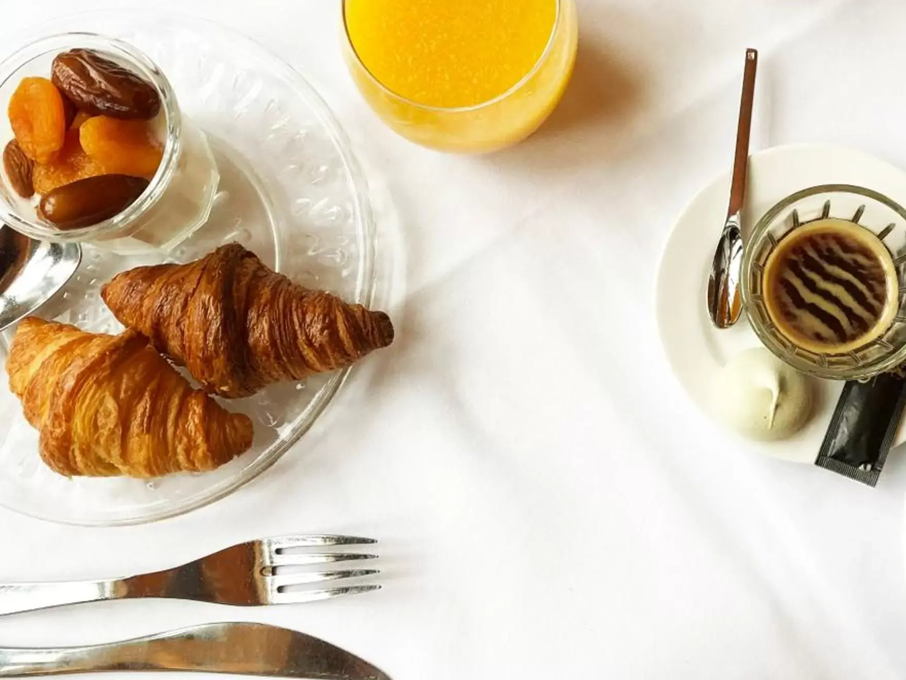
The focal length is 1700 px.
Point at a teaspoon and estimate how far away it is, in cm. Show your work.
Location: (732, 227)
Edge pixels: (720, 326), (753, 48)
Apparent span = √((753 - 720)² + (326 - 48)²) = 280 px
True span ≈ 11.6 cm
Depth = focal length × true span / apparent span = 1700 × 11.6 / 280 = 70.4 cm
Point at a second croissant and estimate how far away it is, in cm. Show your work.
Location: (243, 320)
Edge pixels: (101, 292), (391, 342)
Apparent span = √((391 - 101)² + (342 - 292)²) = 294 px
True span ≈ 11.8 cm
Depth = focal length × true span / apparent span = 1700 × 11.8 / 294 = 68.2 cm
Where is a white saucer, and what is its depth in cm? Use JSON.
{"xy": [764, 192], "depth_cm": 71.1}
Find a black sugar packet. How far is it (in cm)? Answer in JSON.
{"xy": [878, 405], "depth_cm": 68.3}
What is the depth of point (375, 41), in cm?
69.9
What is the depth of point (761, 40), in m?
0.729
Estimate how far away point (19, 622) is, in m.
0.714
